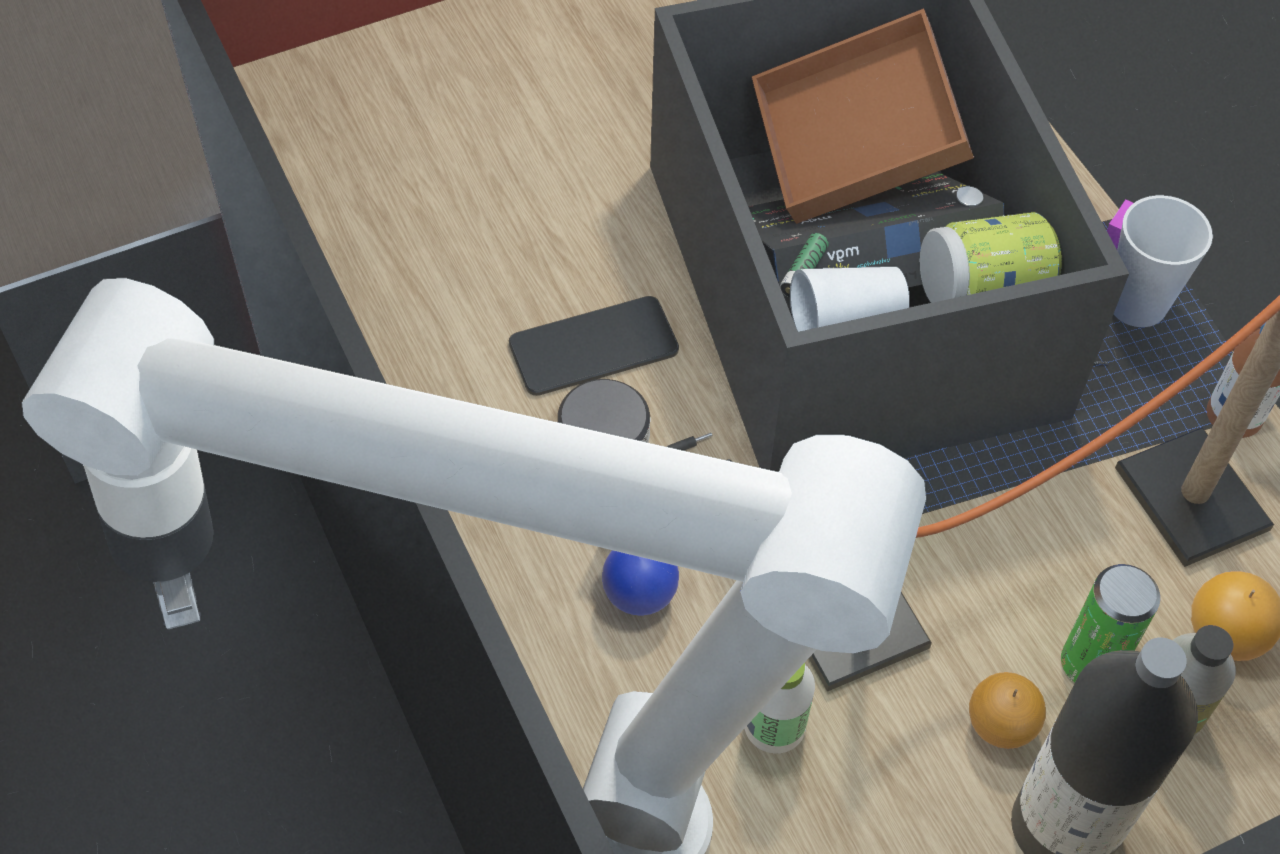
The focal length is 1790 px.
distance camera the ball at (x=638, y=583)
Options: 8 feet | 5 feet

5 feet

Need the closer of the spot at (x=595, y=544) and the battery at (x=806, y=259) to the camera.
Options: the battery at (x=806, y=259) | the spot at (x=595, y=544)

the spot at (x=595, y=544)

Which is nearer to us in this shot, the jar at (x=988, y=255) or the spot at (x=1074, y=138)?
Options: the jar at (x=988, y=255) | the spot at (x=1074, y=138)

the jar at (x=988, y=255)

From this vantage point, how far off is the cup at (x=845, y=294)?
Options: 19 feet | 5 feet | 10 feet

5 feet

